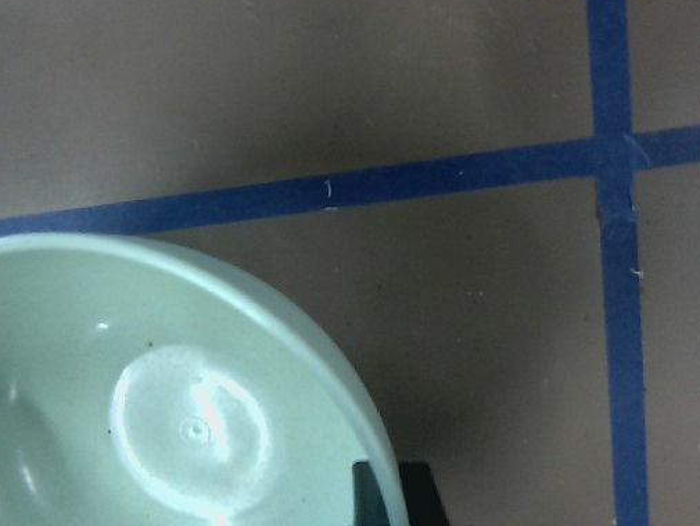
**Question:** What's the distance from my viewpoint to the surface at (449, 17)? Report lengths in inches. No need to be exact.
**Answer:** 7 inches.

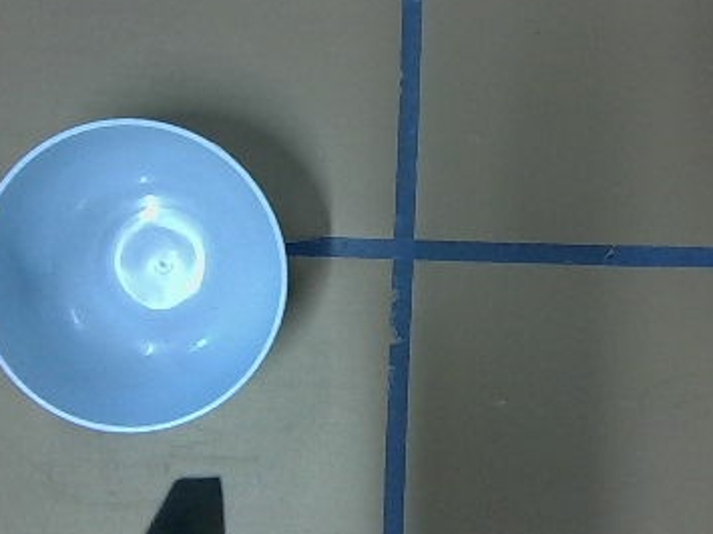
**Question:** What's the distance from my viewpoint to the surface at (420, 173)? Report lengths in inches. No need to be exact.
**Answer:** 18 inches.

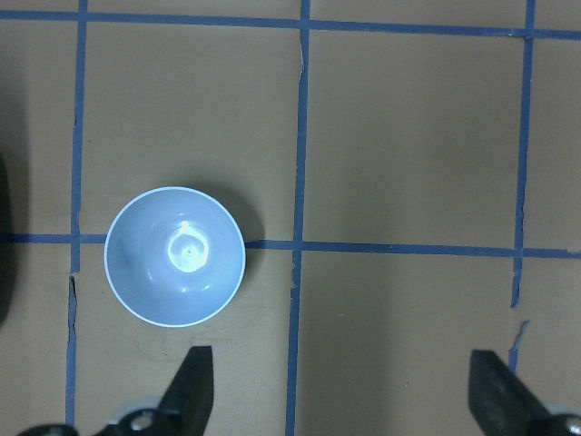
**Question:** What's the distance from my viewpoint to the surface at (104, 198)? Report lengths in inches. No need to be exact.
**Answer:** 18 inches.

